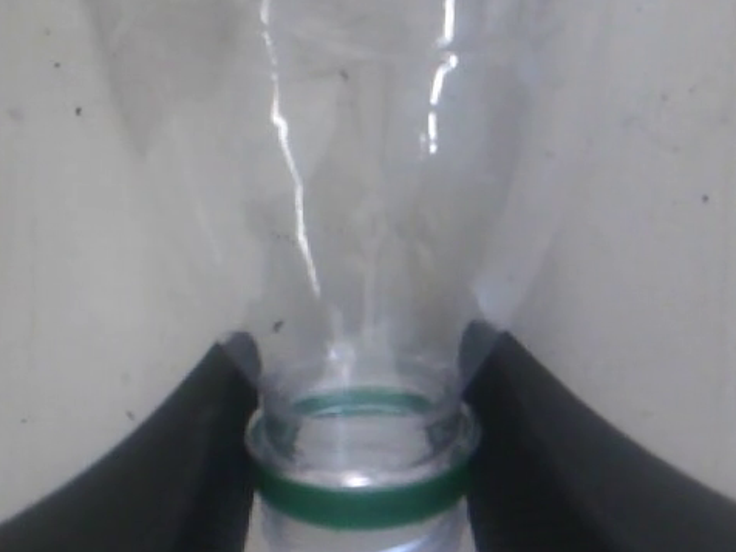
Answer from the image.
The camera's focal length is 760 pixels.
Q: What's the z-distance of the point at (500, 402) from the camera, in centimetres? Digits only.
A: 10.4
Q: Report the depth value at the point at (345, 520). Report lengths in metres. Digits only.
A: 0.104
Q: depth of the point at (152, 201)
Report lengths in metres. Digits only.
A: 0.151
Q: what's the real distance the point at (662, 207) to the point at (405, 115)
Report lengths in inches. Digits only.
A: 1.8
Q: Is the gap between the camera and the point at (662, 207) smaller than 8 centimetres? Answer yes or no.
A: No.
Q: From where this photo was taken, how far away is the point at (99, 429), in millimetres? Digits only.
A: 163
